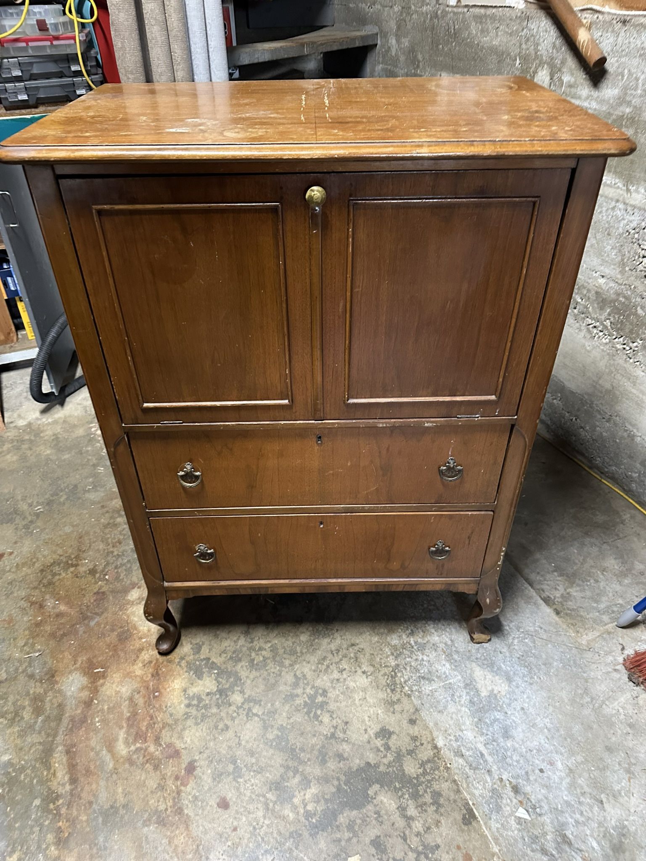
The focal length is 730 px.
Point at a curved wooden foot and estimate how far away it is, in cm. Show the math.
Location: (484, 608)
Edge pixels: (475, 642), (496, 569)
Size in the image = sqrt((496 - 475)**2 + (642 - 569)**2) = 76 px
Real size ~ 17.0 cm
Distance from the camera = focal length * real size / size in the image = 730 * 17.0 / 76 = 163.3 cm
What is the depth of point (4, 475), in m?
2.212
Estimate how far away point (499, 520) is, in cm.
148.7
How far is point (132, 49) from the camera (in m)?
1.841
